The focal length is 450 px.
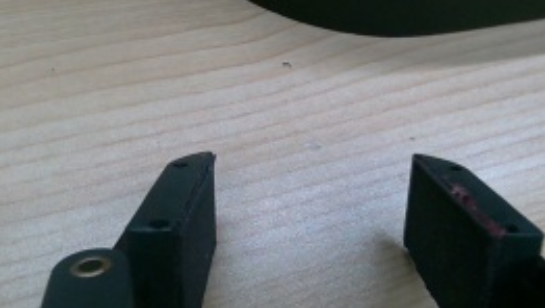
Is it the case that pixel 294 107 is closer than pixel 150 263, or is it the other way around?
pixel 150 263

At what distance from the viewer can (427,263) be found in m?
0.086

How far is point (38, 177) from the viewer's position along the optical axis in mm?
115

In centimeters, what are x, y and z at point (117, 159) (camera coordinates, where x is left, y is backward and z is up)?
(4.1, -11.9, -0.1)

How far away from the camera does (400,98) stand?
0.443 feet

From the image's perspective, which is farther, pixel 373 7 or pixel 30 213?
pixel 373 7

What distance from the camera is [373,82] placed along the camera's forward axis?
13.8cm

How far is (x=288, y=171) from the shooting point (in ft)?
0.392

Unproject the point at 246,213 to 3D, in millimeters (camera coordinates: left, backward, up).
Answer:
(7, -112, -15)

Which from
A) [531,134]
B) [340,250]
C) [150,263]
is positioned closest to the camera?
[150,263]

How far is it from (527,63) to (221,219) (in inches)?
4.34

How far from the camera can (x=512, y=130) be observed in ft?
0.430

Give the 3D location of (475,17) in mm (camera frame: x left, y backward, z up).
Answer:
(-66, -147, 44)

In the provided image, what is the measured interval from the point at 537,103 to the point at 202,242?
0.112 meters

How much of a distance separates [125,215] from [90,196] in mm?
11

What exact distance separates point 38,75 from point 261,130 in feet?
0.224

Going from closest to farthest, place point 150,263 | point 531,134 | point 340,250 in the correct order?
point 150,263
point 340,250
point 531,134

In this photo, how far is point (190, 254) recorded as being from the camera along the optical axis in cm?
7.3

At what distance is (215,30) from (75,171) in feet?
0.207

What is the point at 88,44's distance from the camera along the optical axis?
0.141 m

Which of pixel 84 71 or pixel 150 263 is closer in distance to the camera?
pixel 150 263

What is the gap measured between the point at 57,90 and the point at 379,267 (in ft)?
0.333

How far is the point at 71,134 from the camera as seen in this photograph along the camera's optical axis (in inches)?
4.83
